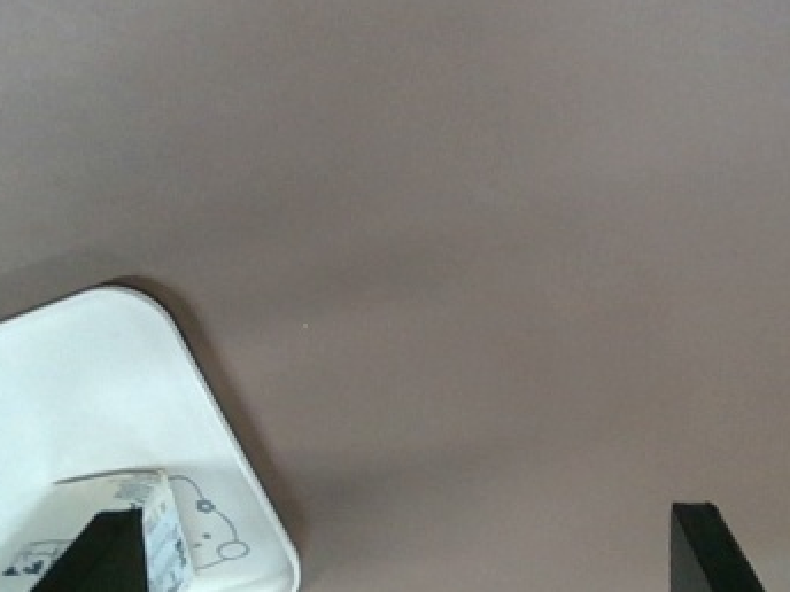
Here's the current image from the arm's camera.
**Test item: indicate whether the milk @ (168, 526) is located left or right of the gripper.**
left

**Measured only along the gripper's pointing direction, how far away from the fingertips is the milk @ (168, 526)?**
0.309 meters

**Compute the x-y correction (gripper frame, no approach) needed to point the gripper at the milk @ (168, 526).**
left 0.151 meters and down 0.159 meters

